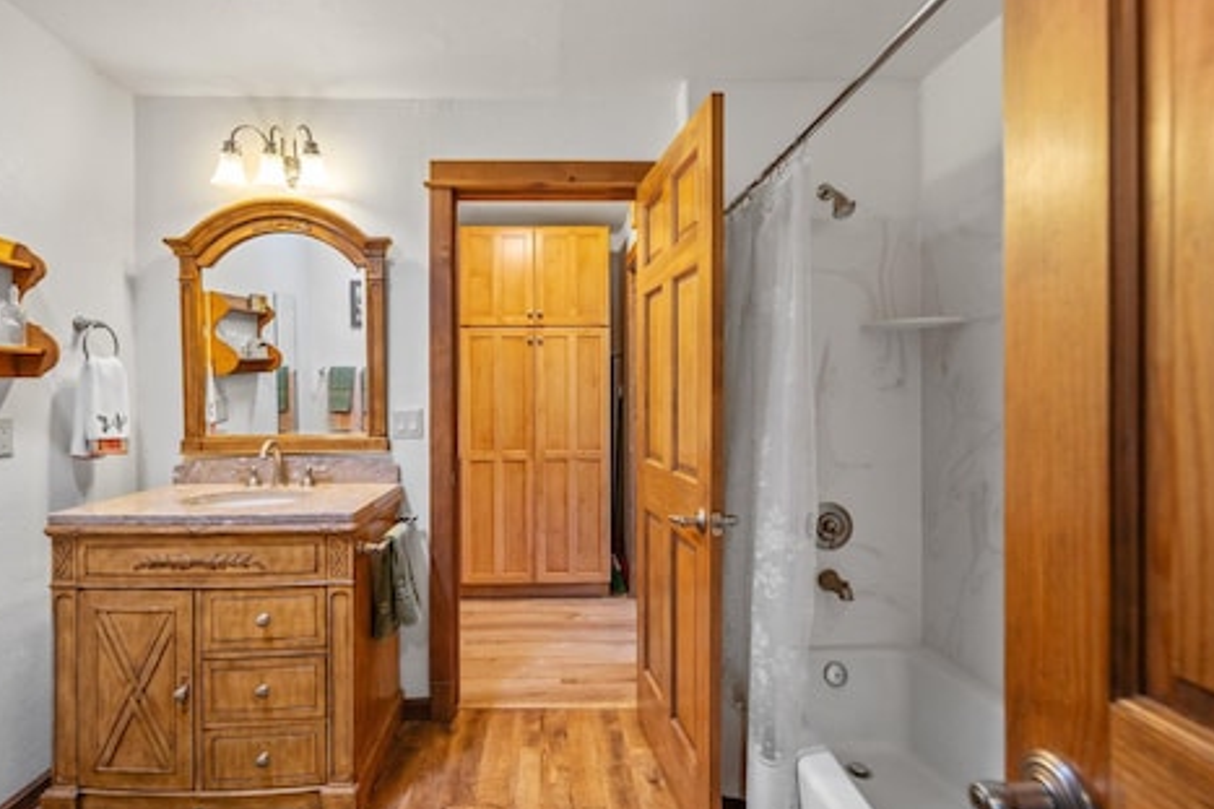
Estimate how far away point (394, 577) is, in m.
2.041
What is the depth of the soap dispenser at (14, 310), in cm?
176.7
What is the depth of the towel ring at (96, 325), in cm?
213.1
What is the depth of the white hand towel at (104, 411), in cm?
205.3
